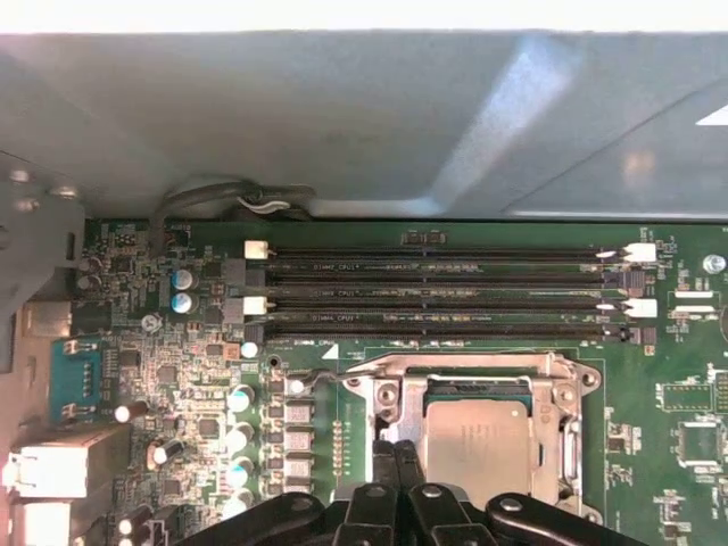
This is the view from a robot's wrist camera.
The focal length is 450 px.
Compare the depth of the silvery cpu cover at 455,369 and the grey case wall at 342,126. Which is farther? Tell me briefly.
The silvery cpu cover lies farther out.

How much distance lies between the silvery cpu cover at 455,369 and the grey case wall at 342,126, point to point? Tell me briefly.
Straight line: 11.3 cm.

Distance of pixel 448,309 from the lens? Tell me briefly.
Looks like 17.8 cm.

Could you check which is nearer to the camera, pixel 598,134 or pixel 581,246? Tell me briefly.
The nearer one is pixel 598,134.

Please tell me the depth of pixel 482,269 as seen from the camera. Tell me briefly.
Around 17.9 cm.

